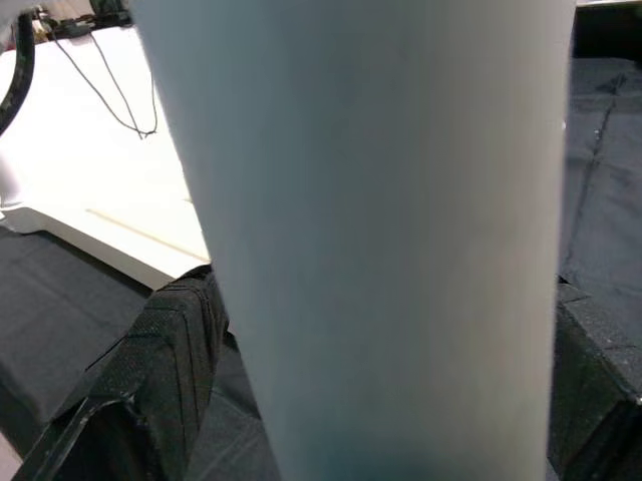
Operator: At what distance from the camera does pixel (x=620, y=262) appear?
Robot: 274 mm.
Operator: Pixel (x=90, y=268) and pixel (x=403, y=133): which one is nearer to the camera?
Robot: Pixel (x=403, y=133).
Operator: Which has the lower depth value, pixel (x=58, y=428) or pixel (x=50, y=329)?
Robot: Pixel (x=58, y=428).
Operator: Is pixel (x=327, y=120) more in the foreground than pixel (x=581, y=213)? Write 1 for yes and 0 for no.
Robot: 1
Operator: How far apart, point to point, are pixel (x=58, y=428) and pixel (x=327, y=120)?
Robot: 57 mm.
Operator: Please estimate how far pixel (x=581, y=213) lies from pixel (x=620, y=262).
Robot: 62 mm.
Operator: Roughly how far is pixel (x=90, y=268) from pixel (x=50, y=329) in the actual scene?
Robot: 81 mm.
